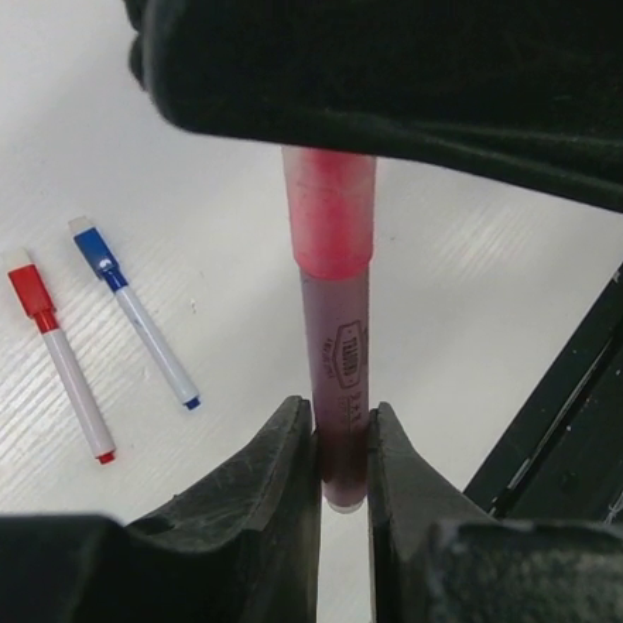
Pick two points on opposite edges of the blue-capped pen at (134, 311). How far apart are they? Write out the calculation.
Actual span ~ 11.3 cm
Endpoints: (76, 219), (194, 407)
Apparent span = sqrt((194 - 76)**2 + (407 - 219)**2) = 222 px
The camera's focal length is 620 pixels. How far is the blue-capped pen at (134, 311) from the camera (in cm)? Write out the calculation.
Depth = focal length * actual span / apparent span = 620 * 11.3 / 222 = 31.6 cm
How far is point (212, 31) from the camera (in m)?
0.060
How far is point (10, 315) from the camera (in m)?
0.302
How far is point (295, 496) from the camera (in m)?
0.094
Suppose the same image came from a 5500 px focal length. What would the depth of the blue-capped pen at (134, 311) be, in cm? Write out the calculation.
Depth = focal length * actual span / apparent span = 5500 * 11.3 / 222 = 280.0 cm
